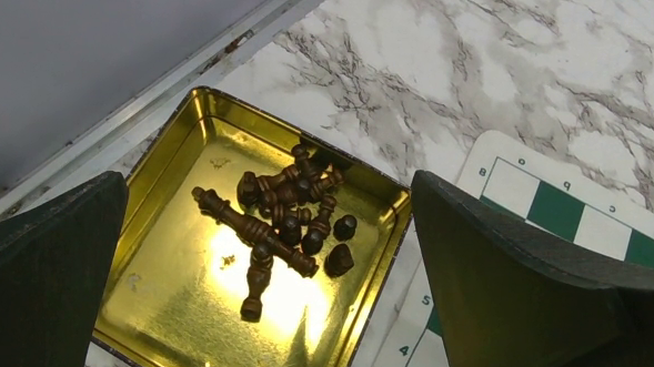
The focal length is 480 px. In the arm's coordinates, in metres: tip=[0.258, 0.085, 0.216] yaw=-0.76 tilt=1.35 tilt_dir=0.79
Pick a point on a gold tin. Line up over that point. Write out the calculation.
Gold tin: at (170, 323)
Where the gripper would land: (255, 283)
Offset right in the picture ≈ -0.054 m
Offset up in the picture ≈ -0.024 m
Picture right, in the arm's axes = (cos(yaw), sin(yaw)) = (cos(-0.76), sin(-0.76)) = (0.725, -0.689)
Picture up, in the arm's axes = (-sin(yaw), cos(yaw)) = (0.689, 0.725)
Move = offset right × picture right + offset up × picture up = -0.054 × (0.725, -0.689) + (-0.024) × (0.689, 0.725) = (-0.056, 0.020) m
New position = tip + move = (0.258, 0.085) + (-0.056, 0.020) = (0.202, 0.105) m
Length of the move = √((-0.056)² + 0.020²) = 0.059 m
Lined up before moving (within 0.02 m)? 0.059 ≥ 0.02, so no
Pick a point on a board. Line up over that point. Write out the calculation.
Board: at (520, 182)
Where the gripper would land: (255, 283)
Offset right in the picture ≈ 0.204 m
Offset up in the picture ≈ 0.075 m
Picture right, in the arm's axes = (cos(yaw), sin(yaw)) = (cos(-0.76), sin(-0.76)) = (0.725, -0.689)
Picture up, in the arm's axes = (-sin(yaw), cos(yaw)) = (0.689, 0.725)
Move = offset right × picture right + offset up × picture up = 0.204 × (0.725, -0.689) + 0.075 × (0.689, 0.725) = (0.200, -0.086) m
New position = tip + move = (0.258, 0.085) + (0.200, -0.086) = (0.458, -0.001) m
Length of the move = √(0.200² + (-0.086)²) = 0.218 m
Lined up before moving (within 0.02 m)? 0.218 ≥ 0.02, so no
